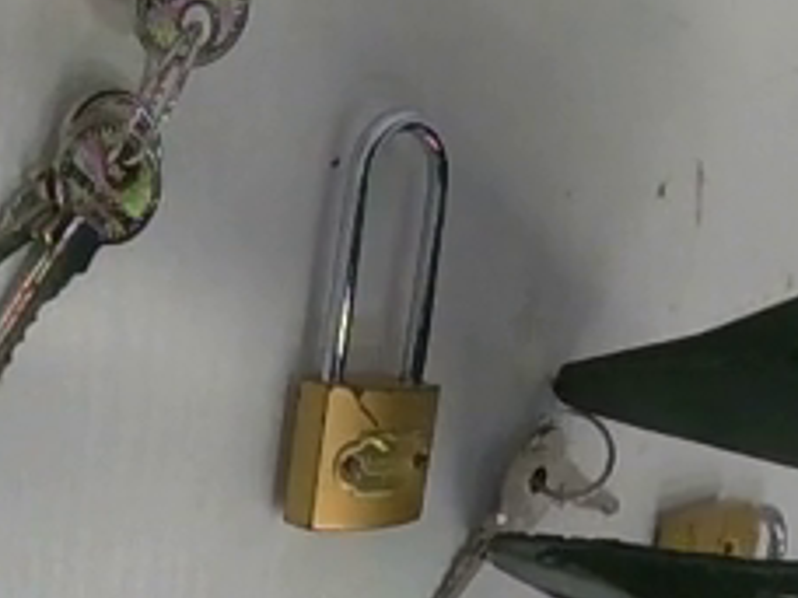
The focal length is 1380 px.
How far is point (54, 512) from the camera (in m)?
0.209
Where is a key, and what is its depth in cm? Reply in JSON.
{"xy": [103, 180], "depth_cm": 19.7}
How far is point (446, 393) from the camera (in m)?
0.269
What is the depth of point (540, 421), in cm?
29.5
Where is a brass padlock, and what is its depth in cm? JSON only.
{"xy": [358, 431], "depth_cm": 23.8}
